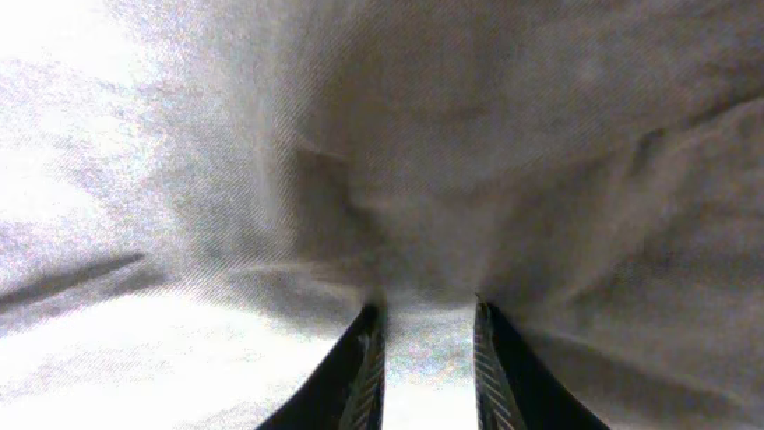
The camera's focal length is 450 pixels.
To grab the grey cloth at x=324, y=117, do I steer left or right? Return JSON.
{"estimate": "left"}

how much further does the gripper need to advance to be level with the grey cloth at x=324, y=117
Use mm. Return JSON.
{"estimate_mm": 8}

